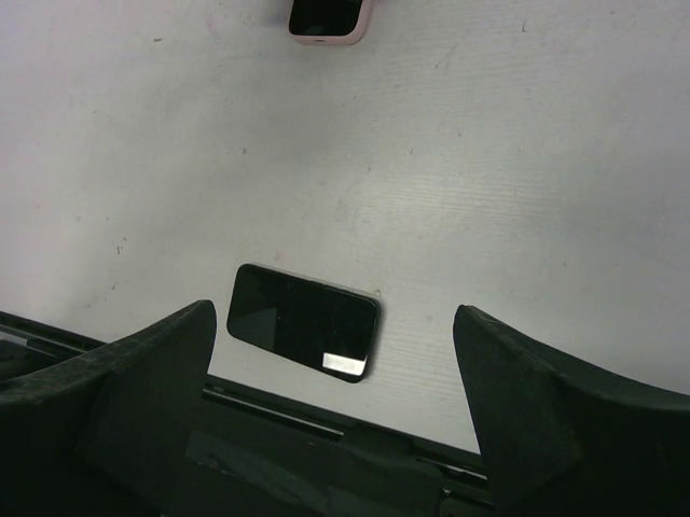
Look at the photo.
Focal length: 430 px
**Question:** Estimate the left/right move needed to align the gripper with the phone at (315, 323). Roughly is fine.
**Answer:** 20 mm to the left

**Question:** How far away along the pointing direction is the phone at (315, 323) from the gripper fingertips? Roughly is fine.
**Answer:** around 107 mm

